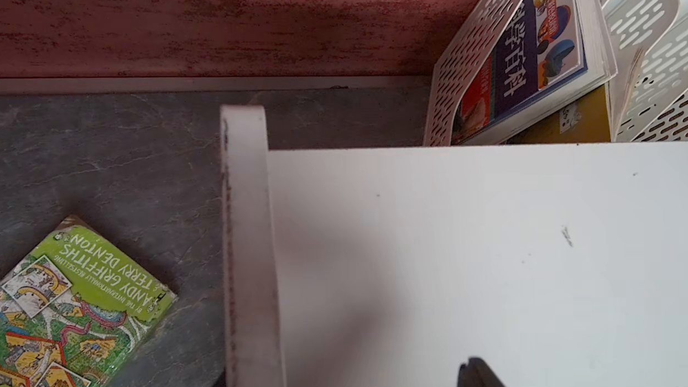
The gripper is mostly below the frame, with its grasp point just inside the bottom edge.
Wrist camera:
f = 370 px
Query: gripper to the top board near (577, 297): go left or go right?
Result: right
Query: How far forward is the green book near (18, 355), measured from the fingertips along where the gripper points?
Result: 16 cm
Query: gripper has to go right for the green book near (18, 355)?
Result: no
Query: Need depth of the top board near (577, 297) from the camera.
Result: 14 cm
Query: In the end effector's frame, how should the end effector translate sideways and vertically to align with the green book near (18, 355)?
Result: left by 30 cm, down by 20 cm
